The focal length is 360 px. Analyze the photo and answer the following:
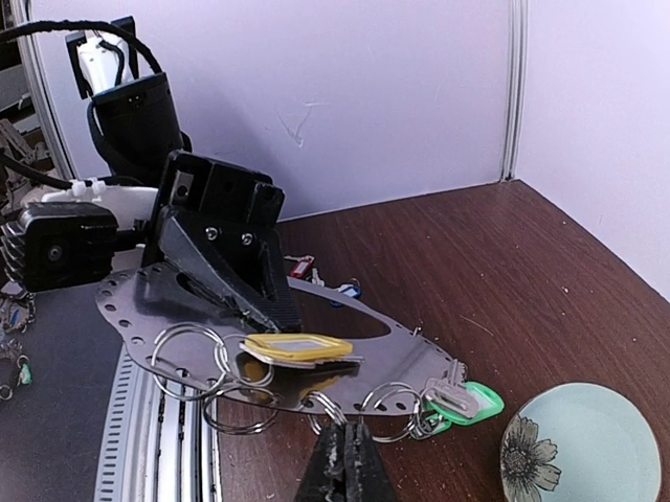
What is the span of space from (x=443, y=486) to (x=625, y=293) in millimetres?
430

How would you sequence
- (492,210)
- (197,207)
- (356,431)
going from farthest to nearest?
(492,210) → (197,207) → (356,431)

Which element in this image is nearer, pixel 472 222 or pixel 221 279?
pixel 221 279

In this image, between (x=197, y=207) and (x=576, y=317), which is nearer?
(x=197, y=207)

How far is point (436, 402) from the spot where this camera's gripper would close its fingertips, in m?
0.05

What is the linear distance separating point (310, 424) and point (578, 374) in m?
0.33

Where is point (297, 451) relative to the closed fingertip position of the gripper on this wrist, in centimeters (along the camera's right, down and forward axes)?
(-4.5, 15.8, 23.9)

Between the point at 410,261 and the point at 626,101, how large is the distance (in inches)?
19.05

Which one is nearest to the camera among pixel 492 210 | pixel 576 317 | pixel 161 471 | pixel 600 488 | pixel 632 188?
pixel 600 488

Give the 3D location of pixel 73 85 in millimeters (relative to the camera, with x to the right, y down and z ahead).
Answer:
(-519, -320, 509)

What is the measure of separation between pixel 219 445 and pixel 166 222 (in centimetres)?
29.8

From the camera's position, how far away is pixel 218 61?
57.5cm

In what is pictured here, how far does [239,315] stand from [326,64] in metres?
0.62

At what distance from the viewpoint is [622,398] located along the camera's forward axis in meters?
0.29

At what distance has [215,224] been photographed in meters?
0.17

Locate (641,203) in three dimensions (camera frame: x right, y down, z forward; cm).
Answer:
(51.8, -7.8, 45.4)

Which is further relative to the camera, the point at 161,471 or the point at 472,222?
the point at 472,222

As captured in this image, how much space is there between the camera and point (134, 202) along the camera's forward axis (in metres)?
0.17

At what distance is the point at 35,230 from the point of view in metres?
0.10

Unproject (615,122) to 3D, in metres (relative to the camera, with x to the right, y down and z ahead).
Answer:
(0.489, -0.223, 0.472)

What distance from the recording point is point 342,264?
0.58 meters

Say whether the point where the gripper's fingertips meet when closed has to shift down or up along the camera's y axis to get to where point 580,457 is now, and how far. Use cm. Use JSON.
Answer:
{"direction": "down", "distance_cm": 16.3}

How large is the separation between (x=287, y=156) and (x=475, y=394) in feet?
2.12

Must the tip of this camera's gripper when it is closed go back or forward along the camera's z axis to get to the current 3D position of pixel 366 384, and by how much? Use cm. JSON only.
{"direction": "forward", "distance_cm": 3.1}

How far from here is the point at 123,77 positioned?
0.988ft

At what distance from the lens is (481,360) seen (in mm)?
402

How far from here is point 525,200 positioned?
701 millimetres
